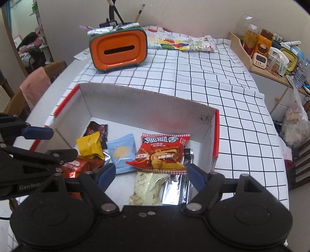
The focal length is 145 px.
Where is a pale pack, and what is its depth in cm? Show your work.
Position in the image: (148, 189)
Edges: (134, 184), (160, 193)
Span in pixels = √((160 − 134)² + (193 − 184)²) = 28 px
Actual span ≈ 4.3 cm
Depth = focal length × actual span ÷ span in pixels = 145 × 4.3 ÷ 28 = 22.3 cm
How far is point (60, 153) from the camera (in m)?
0.13
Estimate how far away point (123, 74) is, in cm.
44.9
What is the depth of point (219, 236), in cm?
3.8
